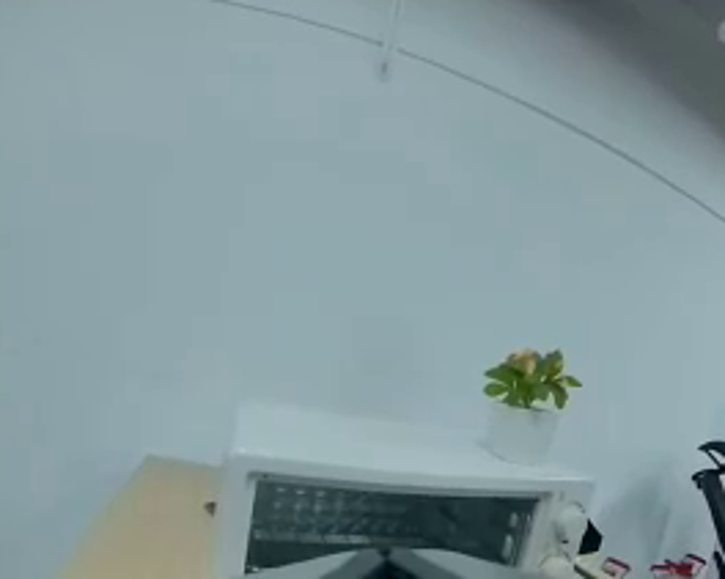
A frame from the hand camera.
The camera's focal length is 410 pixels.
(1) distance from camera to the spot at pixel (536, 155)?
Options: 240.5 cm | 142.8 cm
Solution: 142.8 cm
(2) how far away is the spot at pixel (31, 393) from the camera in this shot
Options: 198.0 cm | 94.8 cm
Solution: 94.8 cm
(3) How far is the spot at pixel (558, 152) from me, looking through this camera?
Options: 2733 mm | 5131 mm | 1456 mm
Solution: 1456 mm
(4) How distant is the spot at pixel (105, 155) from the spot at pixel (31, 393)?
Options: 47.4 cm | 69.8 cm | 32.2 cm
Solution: 69.8 cm
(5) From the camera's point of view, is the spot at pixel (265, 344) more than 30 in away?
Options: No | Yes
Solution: Yes
